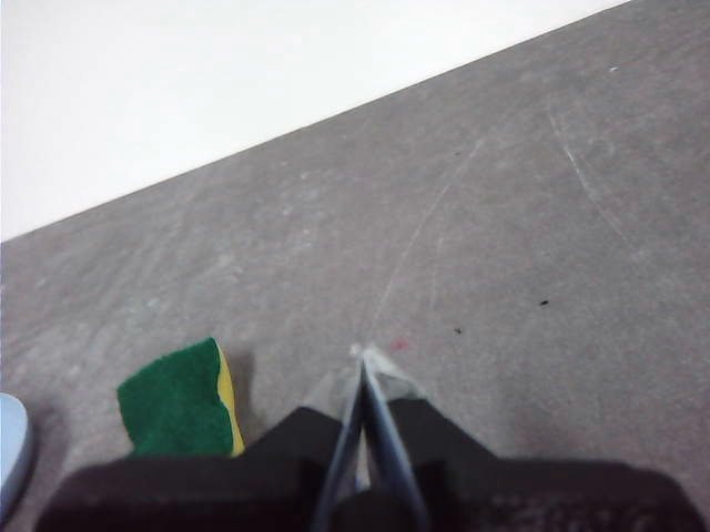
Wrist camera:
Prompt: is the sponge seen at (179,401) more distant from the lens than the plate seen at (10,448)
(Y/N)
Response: N

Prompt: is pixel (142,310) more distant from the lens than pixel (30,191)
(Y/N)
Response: N

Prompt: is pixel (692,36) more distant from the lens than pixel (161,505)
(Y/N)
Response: Y

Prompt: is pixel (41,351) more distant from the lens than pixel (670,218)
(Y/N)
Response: Y

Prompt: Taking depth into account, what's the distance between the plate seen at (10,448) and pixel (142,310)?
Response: around 14.7 cm

